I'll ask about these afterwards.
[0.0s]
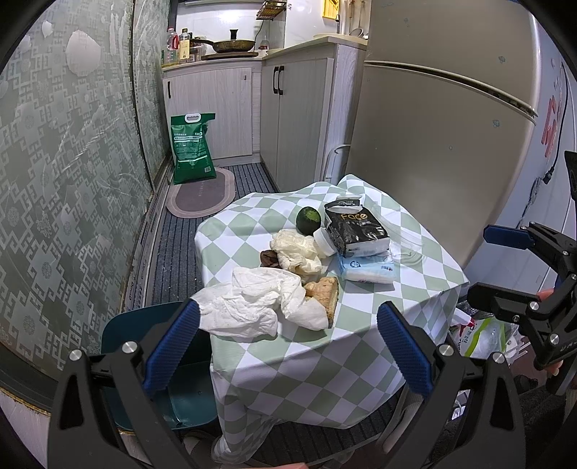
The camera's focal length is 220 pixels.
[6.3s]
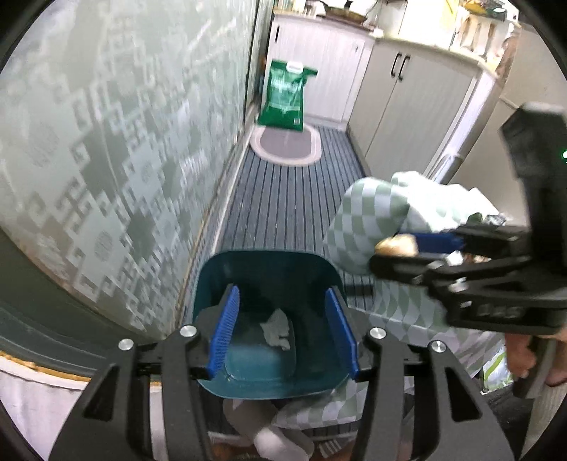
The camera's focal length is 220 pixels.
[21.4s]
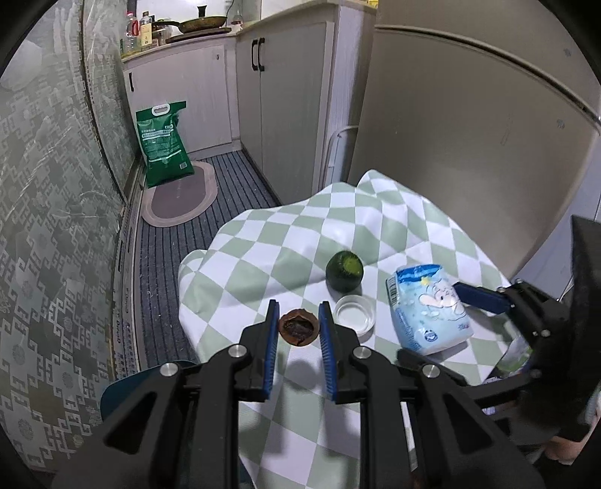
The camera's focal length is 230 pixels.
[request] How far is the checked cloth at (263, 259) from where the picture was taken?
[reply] 18.3 centimetres
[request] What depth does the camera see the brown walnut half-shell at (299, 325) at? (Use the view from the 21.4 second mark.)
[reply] 11.2 centimetres
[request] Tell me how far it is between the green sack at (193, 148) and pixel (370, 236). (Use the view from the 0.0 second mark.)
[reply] 123.3 centimetres
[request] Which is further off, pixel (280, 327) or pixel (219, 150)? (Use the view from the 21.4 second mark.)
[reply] pixel (219, 150)
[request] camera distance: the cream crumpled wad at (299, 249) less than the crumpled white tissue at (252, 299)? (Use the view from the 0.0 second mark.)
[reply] no
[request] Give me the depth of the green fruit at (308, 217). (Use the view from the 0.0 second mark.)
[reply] 24.5 centimetres
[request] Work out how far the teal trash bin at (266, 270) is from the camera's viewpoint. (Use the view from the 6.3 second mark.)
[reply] 38.4 centimetres
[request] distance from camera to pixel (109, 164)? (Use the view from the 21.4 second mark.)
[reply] 58.3 centimetres
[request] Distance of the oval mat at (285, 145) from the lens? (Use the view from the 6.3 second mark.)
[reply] 106.6 centimetres
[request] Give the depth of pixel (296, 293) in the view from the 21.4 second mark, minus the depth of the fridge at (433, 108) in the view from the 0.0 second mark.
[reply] -8.4 centimetres
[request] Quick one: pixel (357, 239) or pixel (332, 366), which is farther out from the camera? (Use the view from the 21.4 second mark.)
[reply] pixel (357, 239)
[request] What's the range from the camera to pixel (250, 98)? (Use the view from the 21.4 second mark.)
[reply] 82.9 centimetres
